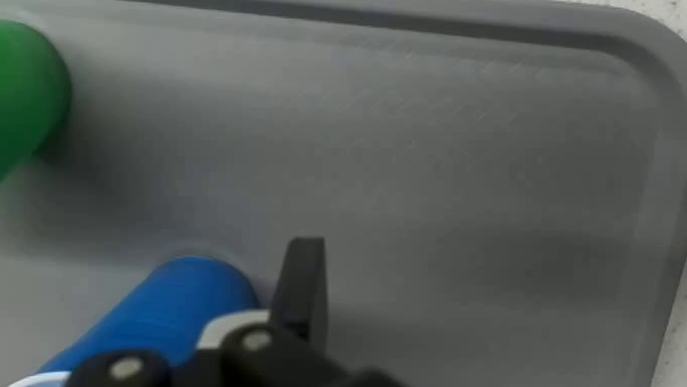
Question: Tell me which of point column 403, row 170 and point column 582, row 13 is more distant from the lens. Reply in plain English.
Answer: Point column 403, row 170 is farther.

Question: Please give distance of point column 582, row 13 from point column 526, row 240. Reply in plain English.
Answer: They're about 11.0cm apart.

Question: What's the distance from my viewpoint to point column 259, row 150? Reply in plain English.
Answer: About 34.3cm.

